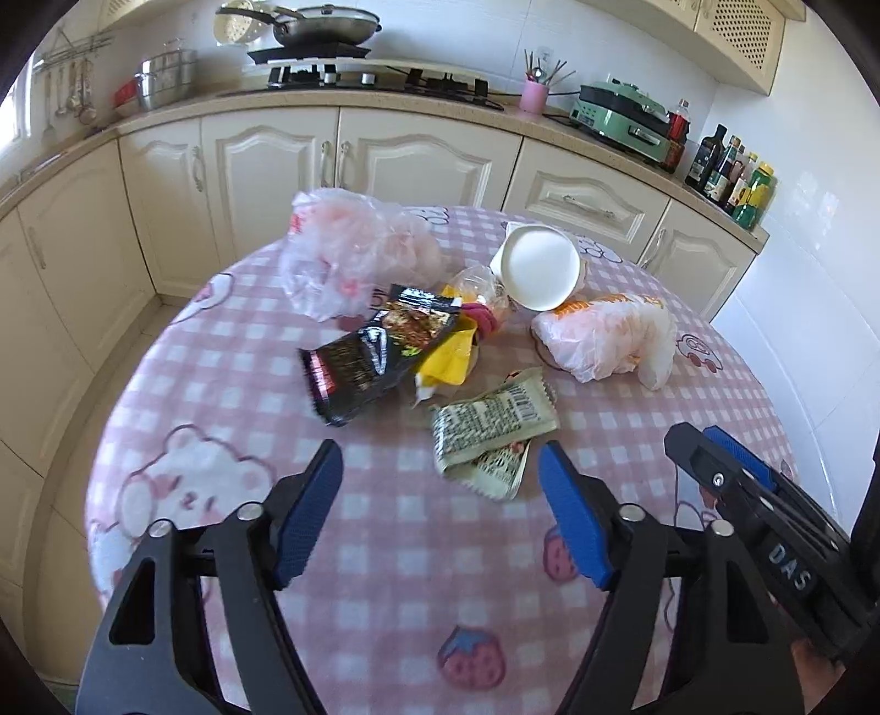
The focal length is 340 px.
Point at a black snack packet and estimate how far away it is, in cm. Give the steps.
Position in the image: (380, 352)
Endpoints: (310, 396), (445, 297)
Apparent span = sqrt((445 - 310)**2 + (396 - 297)**2) = 167 px
Physical span ~ 8.7 cm
Depth = focal length * physical span / apparent span = 340 * 8.7 / 167 = 17.7 cm
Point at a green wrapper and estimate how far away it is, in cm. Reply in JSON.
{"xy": [495, 424], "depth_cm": 15.7}
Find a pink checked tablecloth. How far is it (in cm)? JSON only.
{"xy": [385, 550], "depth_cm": 12.4}
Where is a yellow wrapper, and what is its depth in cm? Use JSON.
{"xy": [449, 358], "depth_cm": 16.2}
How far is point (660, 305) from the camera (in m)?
0.21
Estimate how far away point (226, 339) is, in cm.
18.0
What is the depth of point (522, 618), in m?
0.11
